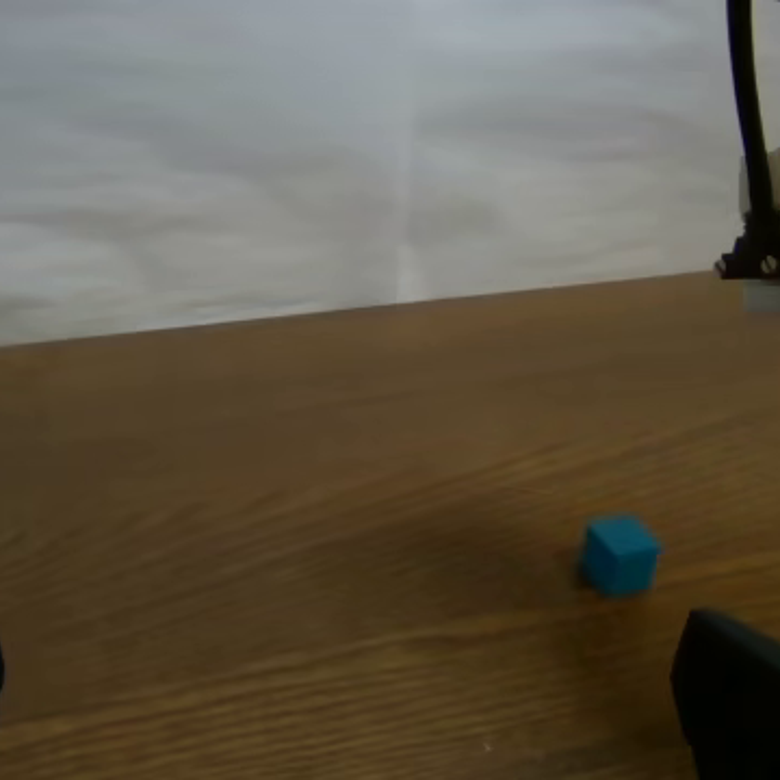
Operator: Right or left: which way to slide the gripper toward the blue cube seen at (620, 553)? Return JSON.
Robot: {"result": "right"}
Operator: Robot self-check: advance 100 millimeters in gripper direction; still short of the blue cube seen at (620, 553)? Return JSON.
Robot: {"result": true}
